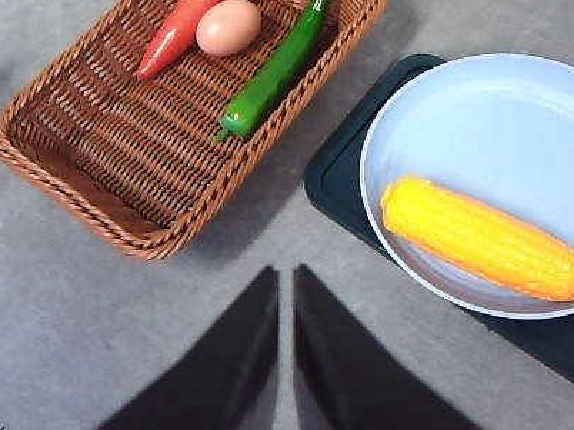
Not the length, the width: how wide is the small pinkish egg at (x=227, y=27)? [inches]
About 2.2 inches.
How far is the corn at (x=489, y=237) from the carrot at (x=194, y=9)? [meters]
I get 0.300 meters.
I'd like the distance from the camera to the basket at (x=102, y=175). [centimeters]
Roughly 51.5 centimeters from the viewpoint.
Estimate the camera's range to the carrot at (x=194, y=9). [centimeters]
Roughly 54.4 centimeters.
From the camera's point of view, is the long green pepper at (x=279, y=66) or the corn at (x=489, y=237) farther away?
It would be the long green pepper.
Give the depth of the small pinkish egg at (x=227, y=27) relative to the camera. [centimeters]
Roughly 52.6 centimeters.
